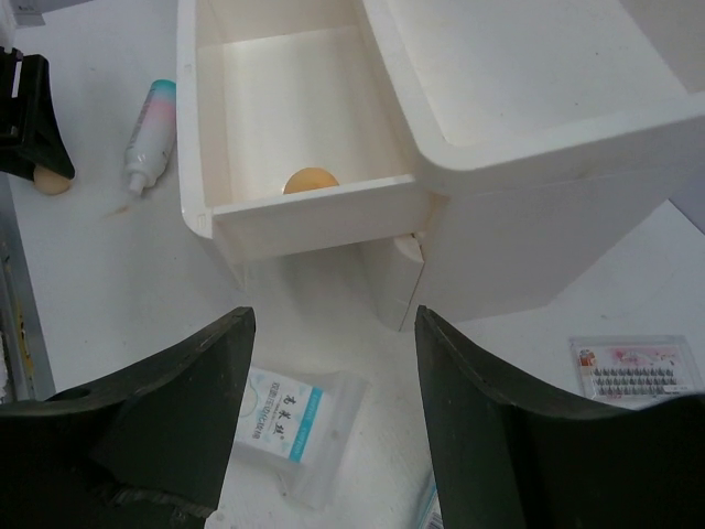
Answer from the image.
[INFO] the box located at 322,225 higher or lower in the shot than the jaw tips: higher
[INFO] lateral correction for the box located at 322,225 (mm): left: 13
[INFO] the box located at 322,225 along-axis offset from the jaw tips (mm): 109
